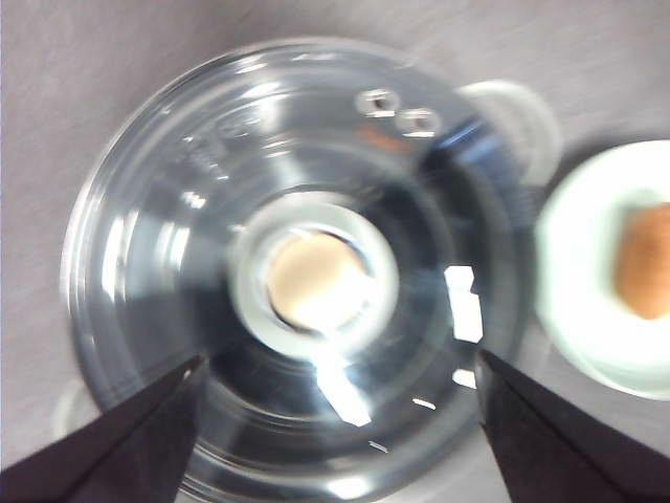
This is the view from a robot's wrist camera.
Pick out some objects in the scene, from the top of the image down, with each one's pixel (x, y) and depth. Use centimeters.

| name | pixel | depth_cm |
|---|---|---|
| white plate | [579, 230] | 39.9 |
| brown bread | [643, 265] | 36.4 |

